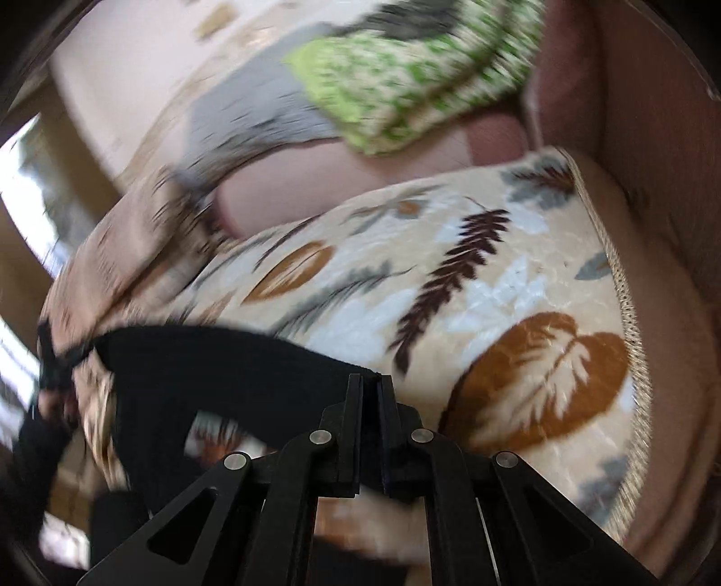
I need the actual distance from point 334,528 to the leaf blanket near 496,293, not the on-screen one. [inches] 9.5
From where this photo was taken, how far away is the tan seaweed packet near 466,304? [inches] Tan seaweed packet not found.
